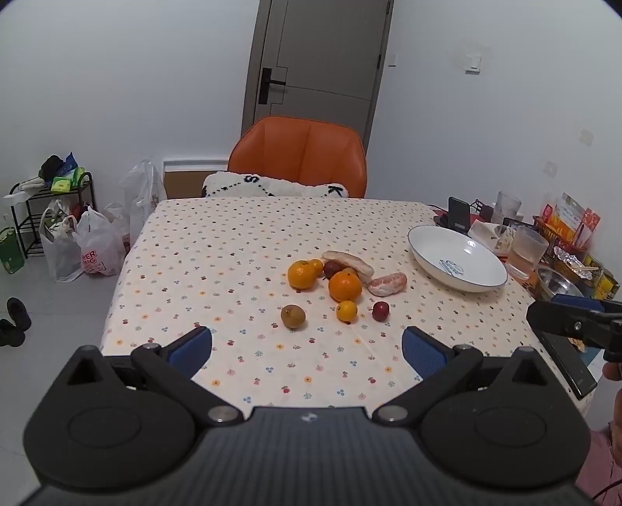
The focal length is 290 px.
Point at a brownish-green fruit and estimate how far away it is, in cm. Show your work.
Pixel: (294, 316)
Endpoints: (280, 317), (305, 317)
Apparent size = 305 - 280 = 25 px
Actual size ≈ 2.8 cm
Distance from the camera = focal length × actual size / apparent size = 290 × 2.8 / 25 = 32.5 cm
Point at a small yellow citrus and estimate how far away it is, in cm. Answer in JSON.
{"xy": [347, 310], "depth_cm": 33.6}
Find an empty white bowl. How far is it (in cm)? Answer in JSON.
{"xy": [459, 259], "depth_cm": 52.0}
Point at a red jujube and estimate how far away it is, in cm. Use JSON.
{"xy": [380, 310], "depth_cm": 34.5}
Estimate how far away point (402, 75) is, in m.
1.441
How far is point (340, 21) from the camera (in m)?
1.368
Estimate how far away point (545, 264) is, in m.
0.625
